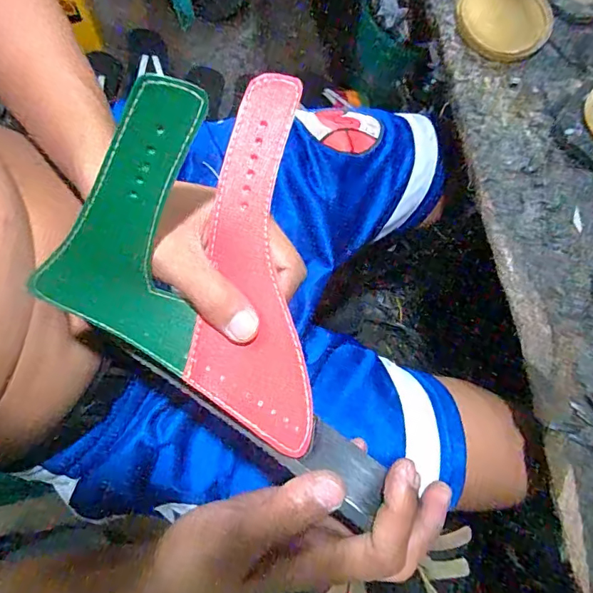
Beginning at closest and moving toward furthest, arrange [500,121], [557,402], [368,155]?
[557,402], [500,121], [368,155]

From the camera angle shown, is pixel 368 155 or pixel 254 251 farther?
pixel 368 155

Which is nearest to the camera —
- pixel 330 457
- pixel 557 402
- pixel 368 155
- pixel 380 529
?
pixel 380 529

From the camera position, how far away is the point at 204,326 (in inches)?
9.74

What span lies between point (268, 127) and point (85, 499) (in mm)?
327

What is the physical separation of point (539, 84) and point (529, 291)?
209 mm

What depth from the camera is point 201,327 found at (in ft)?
0.81

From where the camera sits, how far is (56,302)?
0.794 feet

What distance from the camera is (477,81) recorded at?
1.466ft

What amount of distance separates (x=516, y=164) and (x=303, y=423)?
34.1cm

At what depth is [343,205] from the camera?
0.49 metres

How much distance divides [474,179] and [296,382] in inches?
12.29

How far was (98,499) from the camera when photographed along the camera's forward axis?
0.38m

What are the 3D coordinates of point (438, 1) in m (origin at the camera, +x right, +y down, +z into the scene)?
(0.145, -0.301, 0.472)

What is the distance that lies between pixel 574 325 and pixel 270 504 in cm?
32.3

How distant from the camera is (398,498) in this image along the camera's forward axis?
8.08 inches

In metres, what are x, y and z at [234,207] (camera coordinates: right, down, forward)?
(-0.033, -0.048, 0.248)

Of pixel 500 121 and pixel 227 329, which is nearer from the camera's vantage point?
pixel 227 329

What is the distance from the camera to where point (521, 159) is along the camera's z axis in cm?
43.2

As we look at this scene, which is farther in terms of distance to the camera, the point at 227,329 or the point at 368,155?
the point at 368,155

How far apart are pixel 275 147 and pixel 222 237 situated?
0.182ft

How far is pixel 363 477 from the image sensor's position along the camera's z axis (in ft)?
0.72

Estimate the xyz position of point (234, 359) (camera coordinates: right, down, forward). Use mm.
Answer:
(-32, 33, 242)
